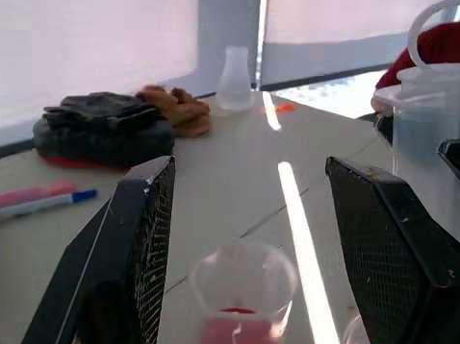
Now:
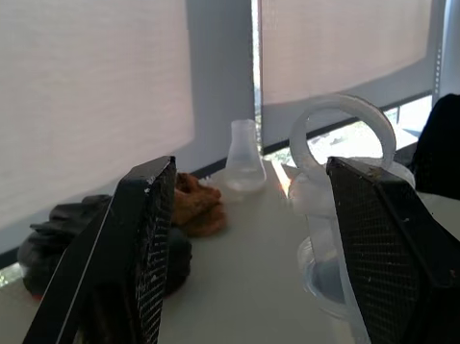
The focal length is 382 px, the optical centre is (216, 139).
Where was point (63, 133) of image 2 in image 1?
[77, 42]
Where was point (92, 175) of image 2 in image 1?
[100, 85]
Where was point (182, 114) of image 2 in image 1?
[187, 41]
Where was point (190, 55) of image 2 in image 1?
out of view
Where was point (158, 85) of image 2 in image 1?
[166, 10]
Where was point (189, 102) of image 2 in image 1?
[194, 30]
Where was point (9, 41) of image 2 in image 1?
out of view
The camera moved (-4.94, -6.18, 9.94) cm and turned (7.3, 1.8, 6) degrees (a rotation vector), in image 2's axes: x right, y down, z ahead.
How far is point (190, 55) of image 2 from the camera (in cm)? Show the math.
In image 1: out of view, so can't triangulate
Depth by eye ~ 95.4 cm
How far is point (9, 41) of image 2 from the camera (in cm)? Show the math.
In image 1: out of view, so can't triangulate
Depth by eye ~ 66.1 cm
